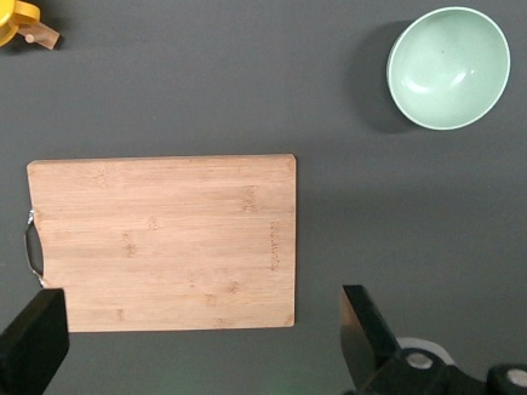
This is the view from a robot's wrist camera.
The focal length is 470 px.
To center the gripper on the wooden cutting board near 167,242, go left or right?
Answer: left
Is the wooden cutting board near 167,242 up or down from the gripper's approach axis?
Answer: down
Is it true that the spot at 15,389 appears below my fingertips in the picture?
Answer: yes
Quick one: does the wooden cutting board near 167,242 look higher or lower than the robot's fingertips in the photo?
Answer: higher
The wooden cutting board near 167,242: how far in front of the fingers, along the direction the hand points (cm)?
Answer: 42.8
